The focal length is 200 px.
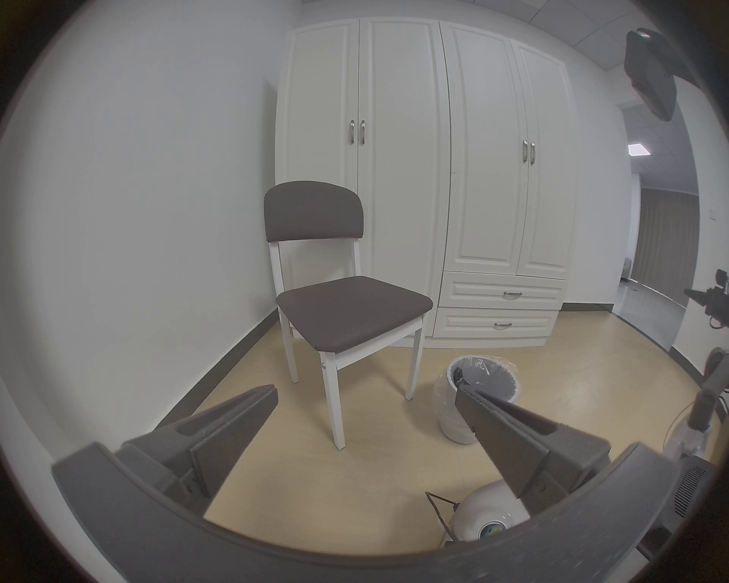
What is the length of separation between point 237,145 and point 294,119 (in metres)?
0.329

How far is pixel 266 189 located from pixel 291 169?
0.392 m

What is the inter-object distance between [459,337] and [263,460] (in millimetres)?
1038

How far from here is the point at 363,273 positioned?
3.042ft

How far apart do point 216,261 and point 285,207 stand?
0.474 m

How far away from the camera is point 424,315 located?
59.0cm

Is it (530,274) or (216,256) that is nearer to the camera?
(216,256)

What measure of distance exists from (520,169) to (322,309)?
104.1 centimetres

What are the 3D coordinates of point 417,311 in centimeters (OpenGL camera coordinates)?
(14.4, -5.0, -52.1)

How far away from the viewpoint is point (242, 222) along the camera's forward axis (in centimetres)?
89.8

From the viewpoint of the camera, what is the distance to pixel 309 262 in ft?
3.057

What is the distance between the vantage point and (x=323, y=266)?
0.931 meters

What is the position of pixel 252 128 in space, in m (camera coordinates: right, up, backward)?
(-0.626, 0.914, -0.807)

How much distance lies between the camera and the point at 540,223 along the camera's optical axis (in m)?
0.734

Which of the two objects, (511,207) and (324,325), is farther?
(511,207)

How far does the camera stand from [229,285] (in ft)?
2.782

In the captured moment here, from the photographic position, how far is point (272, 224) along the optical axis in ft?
1.838

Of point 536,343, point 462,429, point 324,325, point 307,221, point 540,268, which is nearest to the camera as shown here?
point 324,325

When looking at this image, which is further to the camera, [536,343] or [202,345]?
[536,343]

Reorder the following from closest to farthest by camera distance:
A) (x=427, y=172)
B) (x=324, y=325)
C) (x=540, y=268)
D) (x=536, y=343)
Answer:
(x=324, y=325) → (x=427, y=172) → (x=540, y=268) → (x=536, y=343)

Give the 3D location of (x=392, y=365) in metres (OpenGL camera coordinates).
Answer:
(0.139, -0.357, -0.927)

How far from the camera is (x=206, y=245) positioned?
692mm

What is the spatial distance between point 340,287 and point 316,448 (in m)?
0.550
